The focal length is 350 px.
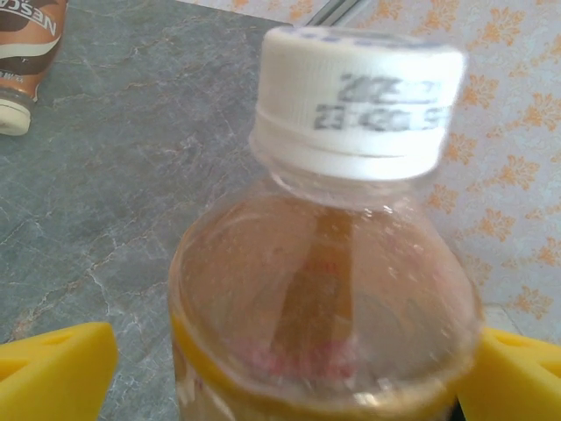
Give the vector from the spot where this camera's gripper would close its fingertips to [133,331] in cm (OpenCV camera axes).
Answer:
(-13.1, 7.5, 21.8)

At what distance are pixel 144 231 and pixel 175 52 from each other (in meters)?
0.25

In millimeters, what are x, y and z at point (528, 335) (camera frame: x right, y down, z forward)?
(427, 211, 579)

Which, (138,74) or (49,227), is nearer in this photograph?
(49,227)

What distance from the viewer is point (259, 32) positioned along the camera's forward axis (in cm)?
58.9

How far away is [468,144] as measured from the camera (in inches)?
22.58

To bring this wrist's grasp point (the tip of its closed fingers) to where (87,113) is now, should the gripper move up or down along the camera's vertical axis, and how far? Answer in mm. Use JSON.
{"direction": "up", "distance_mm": 134}

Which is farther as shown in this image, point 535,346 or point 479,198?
point 479,198

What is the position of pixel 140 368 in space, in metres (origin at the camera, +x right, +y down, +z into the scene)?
(-0.121, 0.140, 0.305)

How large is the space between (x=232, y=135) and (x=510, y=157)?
434 mm

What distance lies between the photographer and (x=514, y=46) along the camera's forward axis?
50.3 centimetres

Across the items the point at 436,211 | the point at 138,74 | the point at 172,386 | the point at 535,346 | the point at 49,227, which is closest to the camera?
the point at 535,346

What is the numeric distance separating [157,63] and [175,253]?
0.24 metres

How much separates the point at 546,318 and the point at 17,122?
749mm

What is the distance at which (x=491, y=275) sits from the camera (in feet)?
1.95

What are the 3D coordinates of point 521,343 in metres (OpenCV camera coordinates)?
(0.056, 0.030, 0.077)

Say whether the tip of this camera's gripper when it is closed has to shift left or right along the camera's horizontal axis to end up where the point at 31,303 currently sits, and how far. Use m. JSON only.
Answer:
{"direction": "left", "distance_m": 0.195}

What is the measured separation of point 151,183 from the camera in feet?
1.21

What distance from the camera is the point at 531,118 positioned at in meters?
0.51

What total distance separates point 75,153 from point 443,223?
58.7cm

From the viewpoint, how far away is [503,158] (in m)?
0.54

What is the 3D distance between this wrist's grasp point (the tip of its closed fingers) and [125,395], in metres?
0.27

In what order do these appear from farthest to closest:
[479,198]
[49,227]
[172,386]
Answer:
[479,198] > [172,386] > [49,227]

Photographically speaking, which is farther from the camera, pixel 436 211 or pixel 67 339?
pixel 436 211

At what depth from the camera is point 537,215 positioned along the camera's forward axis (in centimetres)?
53.0

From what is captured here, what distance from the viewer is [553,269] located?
533 mm

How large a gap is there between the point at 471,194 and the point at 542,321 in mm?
235
